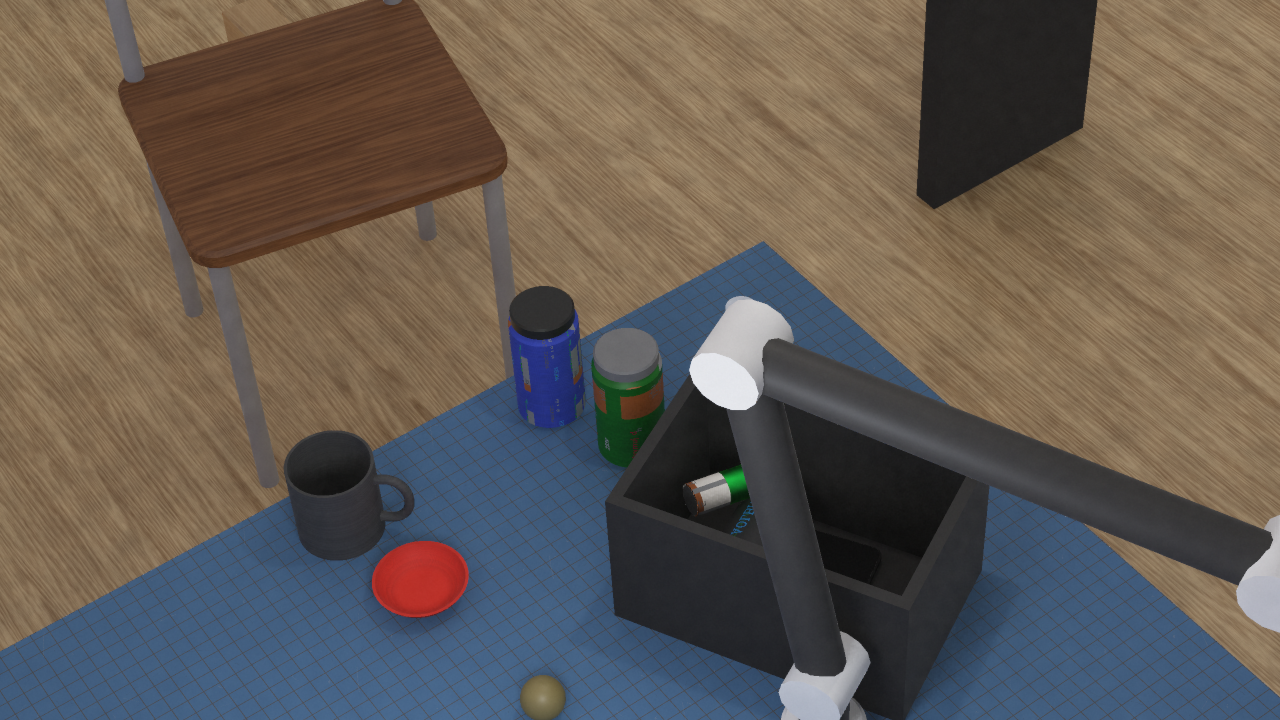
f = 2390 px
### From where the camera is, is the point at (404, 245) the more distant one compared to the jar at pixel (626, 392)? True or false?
True.

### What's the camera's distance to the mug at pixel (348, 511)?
2.33 meters.

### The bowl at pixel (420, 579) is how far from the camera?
2.35 meters.

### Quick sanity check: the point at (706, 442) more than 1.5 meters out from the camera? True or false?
True.

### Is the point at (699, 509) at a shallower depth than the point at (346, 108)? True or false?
True.

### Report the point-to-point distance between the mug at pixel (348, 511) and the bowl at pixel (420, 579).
0.10 meters.

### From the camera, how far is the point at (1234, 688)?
2.22 meters.

